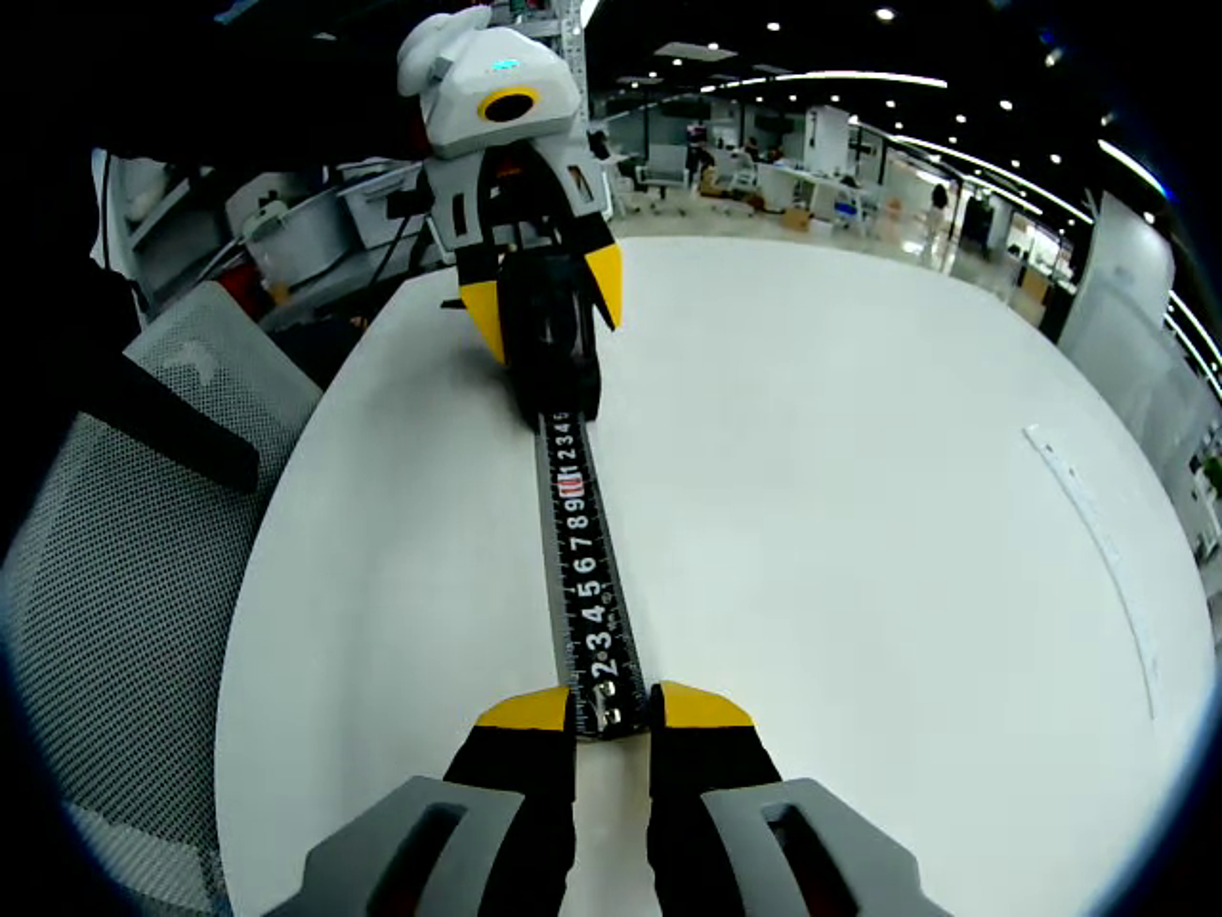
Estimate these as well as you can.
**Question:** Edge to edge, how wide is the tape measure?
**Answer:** 2.6 cm

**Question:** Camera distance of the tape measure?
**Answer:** 13.1 cm

